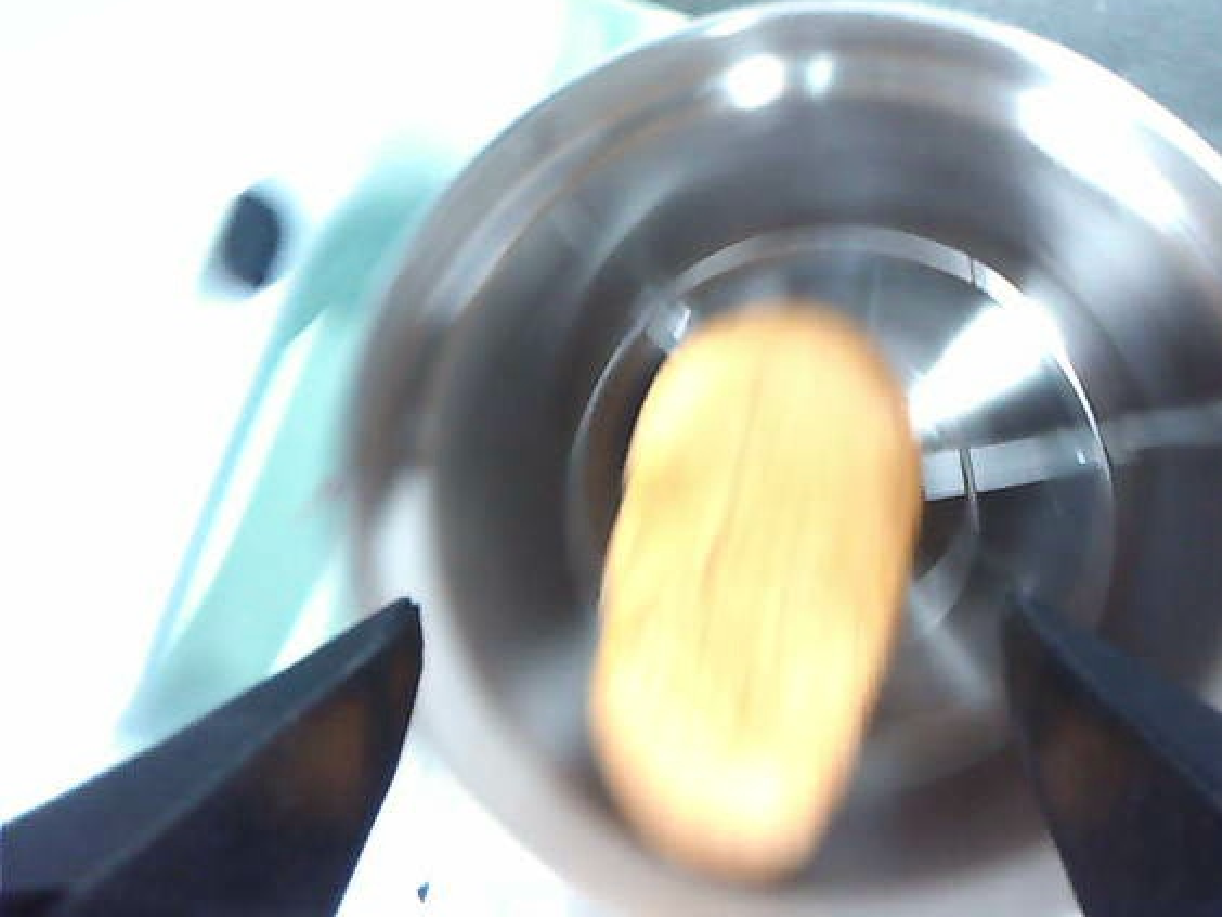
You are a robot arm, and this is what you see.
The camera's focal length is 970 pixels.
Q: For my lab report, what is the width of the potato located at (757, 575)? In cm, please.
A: 5.0 centimeters
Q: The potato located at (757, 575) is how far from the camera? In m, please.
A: 0.156 meters
